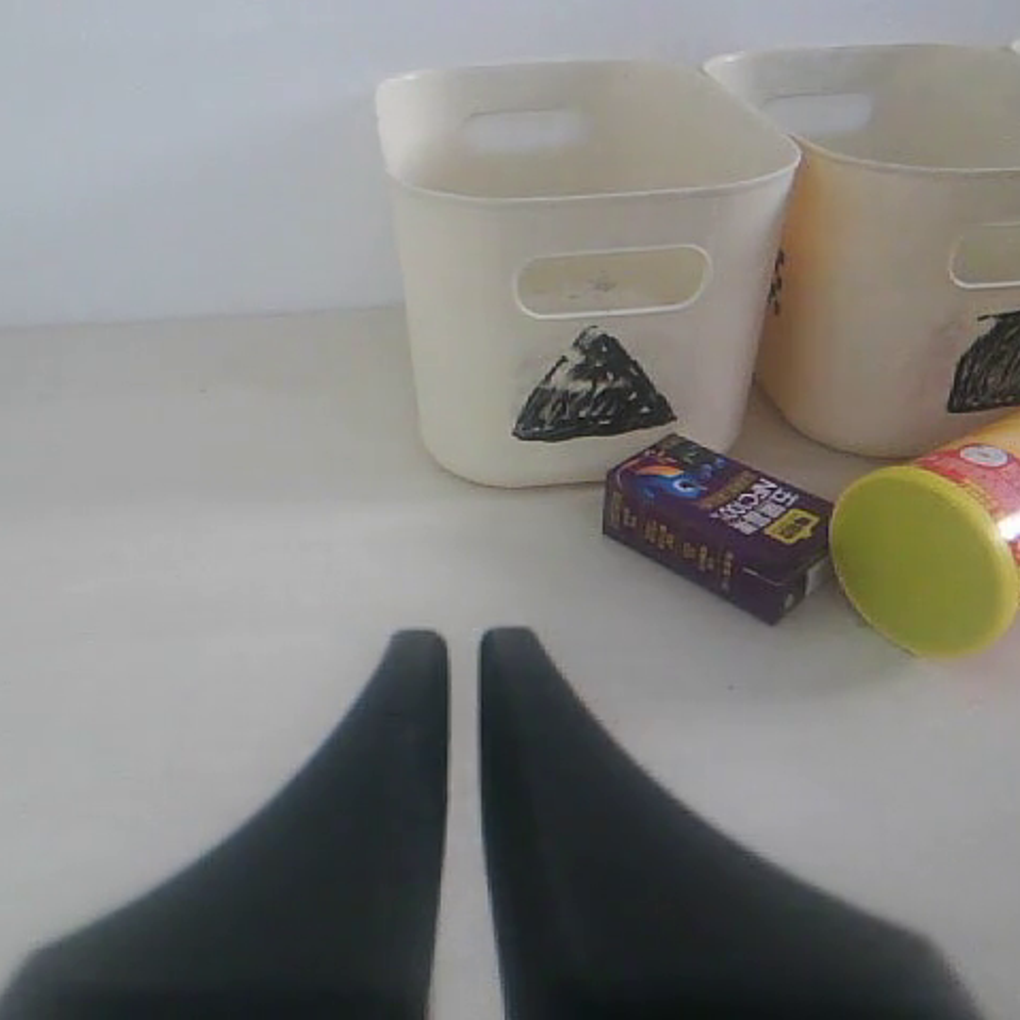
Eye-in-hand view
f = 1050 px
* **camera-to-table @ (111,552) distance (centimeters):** 45
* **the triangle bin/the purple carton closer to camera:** purple carton
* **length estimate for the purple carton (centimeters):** 9
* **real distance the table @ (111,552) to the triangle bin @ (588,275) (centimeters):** 24
